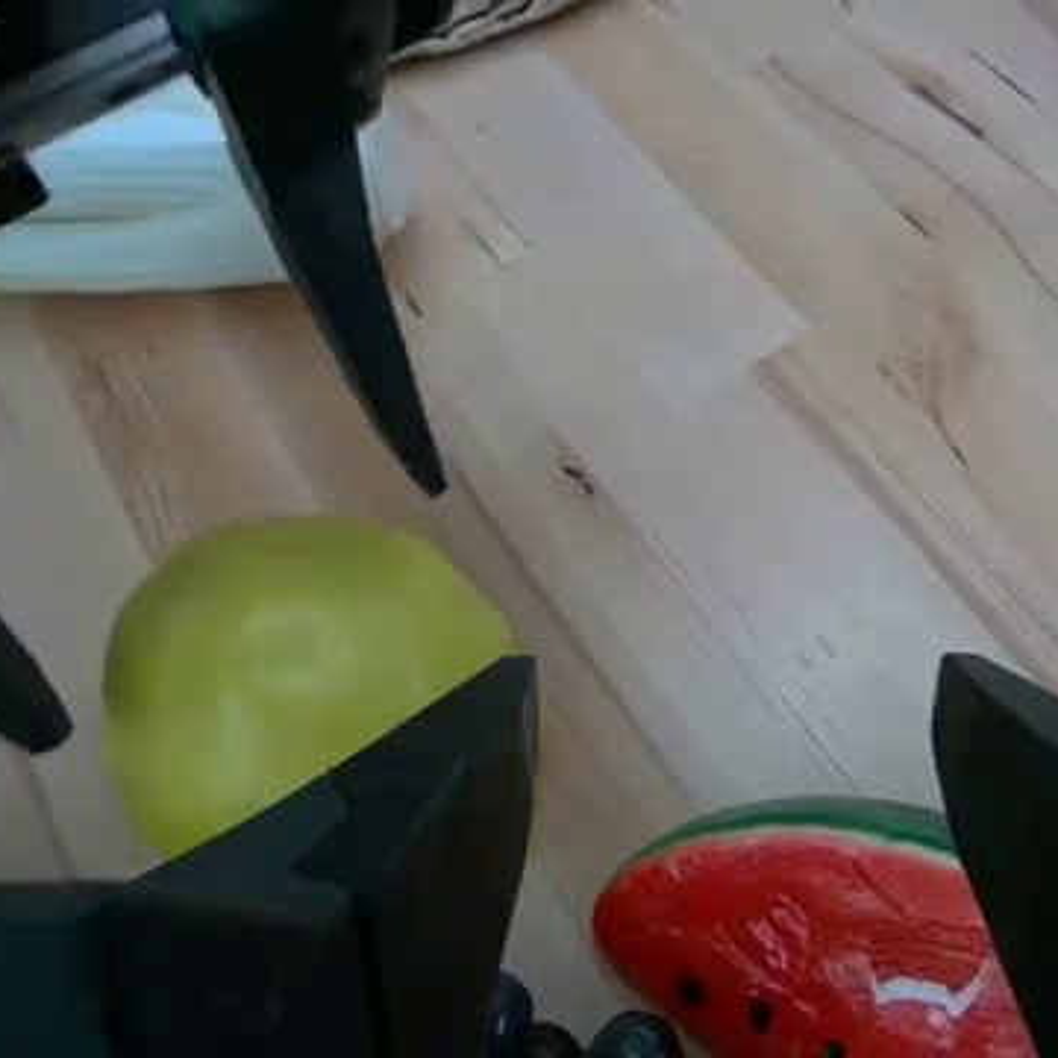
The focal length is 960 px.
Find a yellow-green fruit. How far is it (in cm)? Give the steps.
Position in the image: (304, 627)
Opposite edges: (107, 748), (433, 549)
Span in pixels = √((433 − 107)² + (748 − 549)²) = 382 px
Actual span ≈ 6.4 cm
Distance from the camera = focal length × actual span / span in pixels = 960 × 6.4 / 382 = 16.1 cm
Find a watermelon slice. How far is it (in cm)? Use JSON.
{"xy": [789, 921], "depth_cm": 17.2}
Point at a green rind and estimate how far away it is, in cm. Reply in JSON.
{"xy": [880, 821], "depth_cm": 16.9}
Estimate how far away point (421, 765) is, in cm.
7.7
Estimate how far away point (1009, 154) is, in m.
0.272
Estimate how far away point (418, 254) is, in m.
0.277
